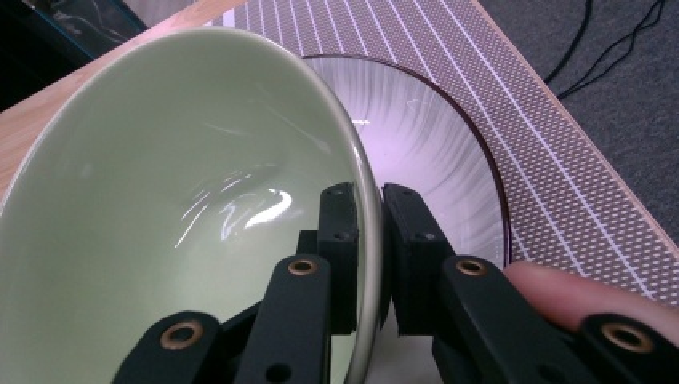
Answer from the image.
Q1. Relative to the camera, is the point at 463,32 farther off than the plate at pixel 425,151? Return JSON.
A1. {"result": true}

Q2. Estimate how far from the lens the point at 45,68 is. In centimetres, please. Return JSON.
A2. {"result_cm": 109.7}

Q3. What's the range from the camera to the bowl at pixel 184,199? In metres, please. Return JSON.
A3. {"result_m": 0.178}

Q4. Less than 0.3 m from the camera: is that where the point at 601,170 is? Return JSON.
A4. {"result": true}

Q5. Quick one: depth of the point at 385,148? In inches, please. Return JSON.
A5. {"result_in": 6.0}

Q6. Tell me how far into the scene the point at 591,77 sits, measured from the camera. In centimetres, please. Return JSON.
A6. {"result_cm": 86.8}

